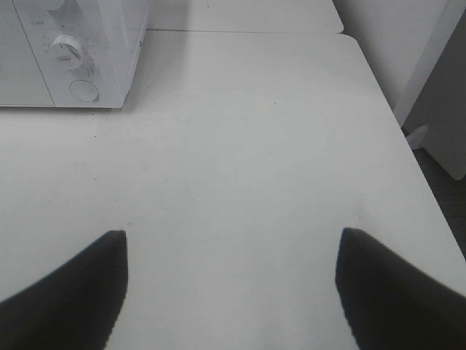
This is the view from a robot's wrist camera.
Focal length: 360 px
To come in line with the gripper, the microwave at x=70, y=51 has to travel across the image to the right.
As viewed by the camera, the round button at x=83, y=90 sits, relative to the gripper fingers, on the left.
